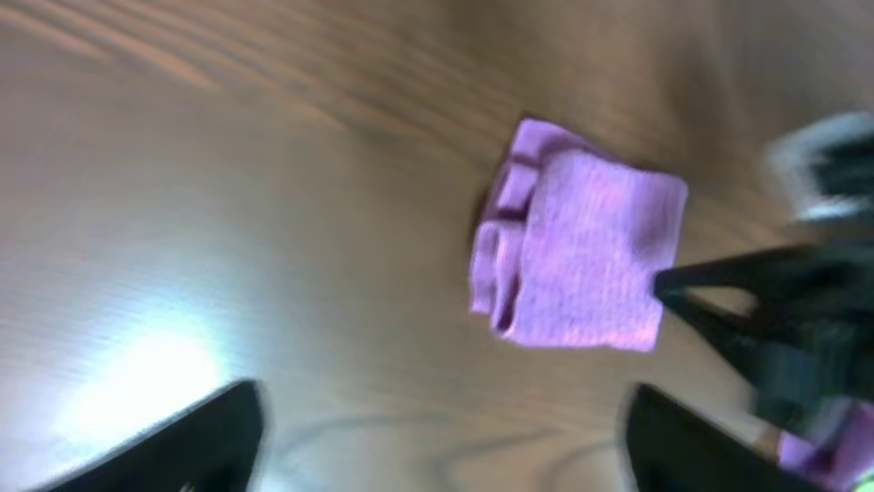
How far should you strafe to line up with the cloth at (578, 231)? Use cm. Round it. Format: JSON Use signs: + is left.
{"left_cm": -10}
Suppose you drive the end effector forward by 10 centimetres. Would you still come up short of the cloth at (578, 231)? Format: JSON
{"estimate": true}
